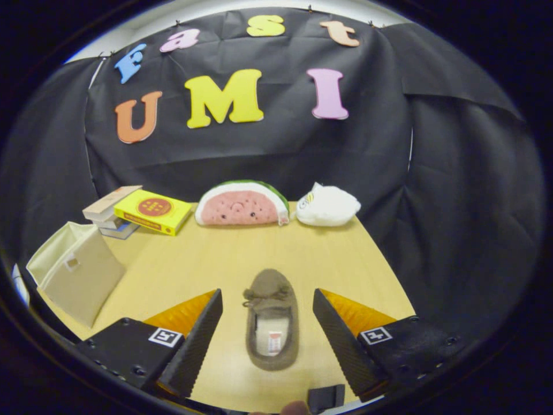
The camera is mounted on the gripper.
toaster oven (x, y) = Not in view.
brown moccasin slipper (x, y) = 271,320
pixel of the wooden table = 222,259
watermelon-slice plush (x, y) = 242,204
